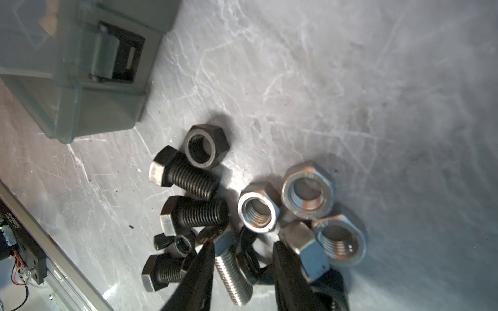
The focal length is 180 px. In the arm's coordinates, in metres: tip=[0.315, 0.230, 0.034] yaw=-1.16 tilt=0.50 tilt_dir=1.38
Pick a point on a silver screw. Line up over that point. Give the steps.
Silver screw: pixel (239, 289)
Spot straight below the gripper: (249, 237)
Gap right in the picture: about -0.004 m
Gap up in the picture: about -0.032 m
Picture right, in the arm's axes = (cos(yaw), sin(yaw)) = (cos(-1.16), sin(-1.16)) = (0.399, -0.917)
Picture up, in the arm's axes = (-sin(yaw), cos(yaw)) = (0.917, 0.399)
Move = gap right * picture right + gap up * picture up = -0.004 * (0.399, -0.917) + (-0.032) * (0.917, 0.399) = (-0.031, -0.009) m
Goal = tip + move = (0.315, 0.230) + (-0.031, -0.009) = (0.284, 0.221) m
Length of the move = sqrt((-0.031)^2 + (-0.009)^2) = 0.032 m
Lined up before the move (within 0.02 m)? 0.032 >= 0.02, so no
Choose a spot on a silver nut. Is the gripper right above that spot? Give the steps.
Silver nut: pixel (308, 190)
Spot straight below the gripper: (249, 237)
Gap right in the picture: about 0.031 m
Gap up in the picture: about 0.030 m
Picture right, in the arm's axes = (cos(yaw), sin(yaw)) = (cos(-1.16), sin(-1.16)) = (0.399, -0.917)
Picture up, in the arm's axes = (-sin(yaw), cos(yaw)) = (0.917, 0.399)
Move = gap right * picture right + gap up * picture up = 0.031 * (0.399, -0.917) + 0.030 * (0.917, 0.399) = (0.040, -0.016) m
Goal = tip + move = (0.315, 0.230) + (0.040, -0.016) = (0.355, 0.214) m
Length of the move = sqrt(0.040^2 + (-0.016)^2) = 0.043 m
Lined up (within 0.02 m)? 0.043 >= 0.02, so no
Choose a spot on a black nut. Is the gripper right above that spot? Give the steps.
Black nut: pixel (201, 158)
Spot straight below the gripper: (249, 237)
Gap right in the picture: about -0.033 m
Gap up in the picture: about 0.043 m
Picture right, in the arm's axes = (cos(yaw), sin(yaw)) = (cos(-1.16), sin(-1.16)) = (0.399, -0.917)
Picture up, in the arm's axes = (-sin(yaw), cos(yaw)) = (0.917, 0.399)
Move = gap right * picture right + gap up * picture up = -0.033 * (0.399, -0.917) + 0.043 * (0.917, 0.399) = (0.026, 0.047) m
Goal = tip + move = (0.315, 0.230) + (0.026, 0.047) = (0.341, 0.277) m
Length of the move = sqrt(0.026^2 + 0.047^2) = 0.054 m
Lined up (within 0.02 m)? 0.054 >= 0.02, so no
